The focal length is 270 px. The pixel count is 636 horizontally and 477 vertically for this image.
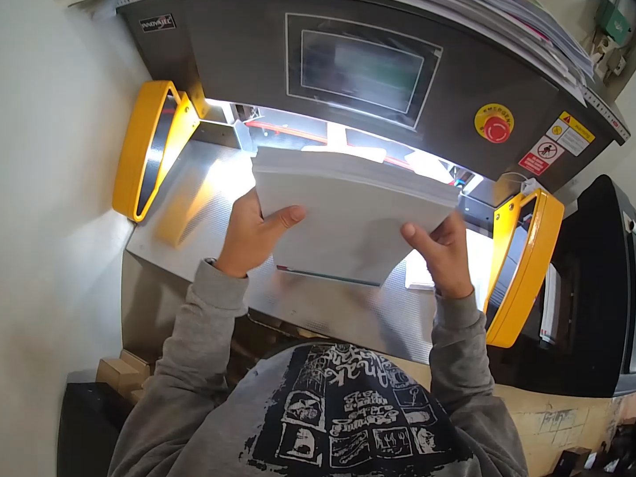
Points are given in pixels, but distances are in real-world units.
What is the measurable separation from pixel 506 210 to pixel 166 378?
2.101 ft

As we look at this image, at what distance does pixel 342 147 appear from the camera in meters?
0.59

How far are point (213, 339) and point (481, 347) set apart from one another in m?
0.37

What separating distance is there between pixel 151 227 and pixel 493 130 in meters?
0.73

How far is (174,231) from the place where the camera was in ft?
2.06

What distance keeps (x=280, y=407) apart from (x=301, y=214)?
0.22 metres

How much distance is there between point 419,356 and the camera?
47.2 cm

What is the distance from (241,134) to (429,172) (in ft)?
1.50

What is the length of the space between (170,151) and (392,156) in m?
0.51

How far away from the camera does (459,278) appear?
28.9cm

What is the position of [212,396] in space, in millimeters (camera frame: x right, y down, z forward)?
(-147, 232, 324)

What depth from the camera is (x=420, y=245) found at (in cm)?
27.9

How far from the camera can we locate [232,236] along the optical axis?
1.027ft

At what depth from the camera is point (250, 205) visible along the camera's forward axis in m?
0.31

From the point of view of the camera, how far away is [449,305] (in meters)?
0.31

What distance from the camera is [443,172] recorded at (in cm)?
60.6

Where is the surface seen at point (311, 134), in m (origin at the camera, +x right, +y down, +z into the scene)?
(-0.012, -0.251, 0.621)

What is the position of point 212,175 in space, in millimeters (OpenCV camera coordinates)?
(-283, -169, 679)
